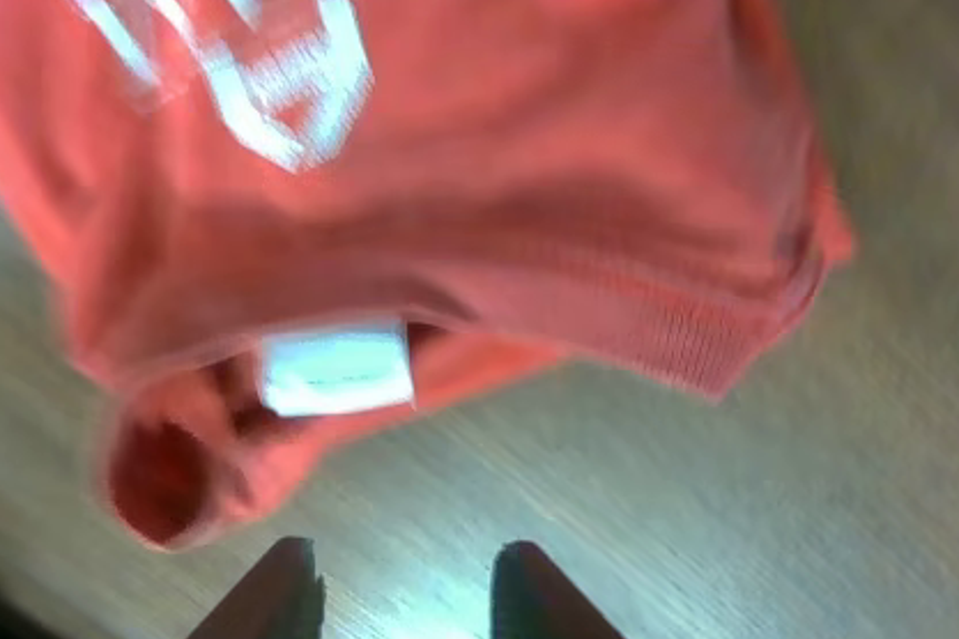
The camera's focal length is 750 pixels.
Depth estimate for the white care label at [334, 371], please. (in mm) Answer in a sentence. That's 166 millimeters.
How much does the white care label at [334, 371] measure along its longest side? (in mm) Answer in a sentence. It's about 34 millimeters long.
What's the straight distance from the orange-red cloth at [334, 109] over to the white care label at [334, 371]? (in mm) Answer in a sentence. I get 57 millimeters.
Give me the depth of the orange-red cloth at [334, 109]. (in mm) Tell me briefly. 160 millimeters or so.
